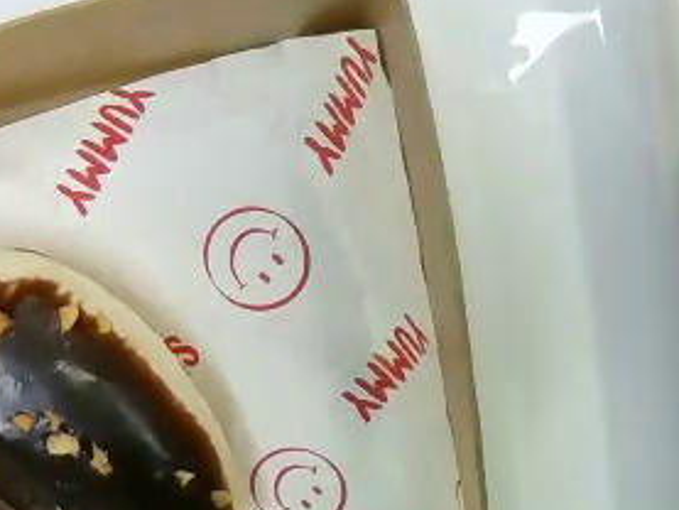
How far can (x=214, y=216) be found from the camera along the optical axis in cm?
14.6

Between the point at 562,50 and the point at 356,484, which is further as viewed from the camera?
the point at 356,484

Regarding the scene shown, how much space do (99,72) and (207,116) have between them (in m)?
0.02

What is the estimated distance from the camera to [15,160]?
14.8 centimetres

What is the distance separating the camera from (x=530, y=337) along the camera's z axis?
0.474 ft

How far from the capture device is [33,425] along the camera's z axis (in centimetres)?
12.9

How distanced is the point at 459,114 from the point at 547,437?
5.8cm

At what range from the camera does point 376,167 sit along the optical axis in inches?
5.46

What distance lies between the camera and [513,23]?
129 millimetres

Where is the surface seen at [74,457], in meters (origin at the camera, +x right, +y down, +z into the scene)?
(-0.041, 0.030, 0.130)

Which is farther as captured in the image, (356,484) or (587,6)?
(356,484)

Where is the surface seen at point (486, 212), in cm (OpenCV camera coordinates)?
(2.3, -0.7, 13.9)

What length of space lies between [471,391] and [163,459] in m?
0.05

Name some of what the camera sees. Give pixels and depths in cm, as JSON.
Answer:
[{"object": "cardboard tray", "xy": [427, 219], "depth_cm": 13.4}]

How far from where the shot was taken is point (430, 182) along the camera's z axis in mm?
131

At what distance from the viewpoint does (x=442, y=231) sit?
0.427ft
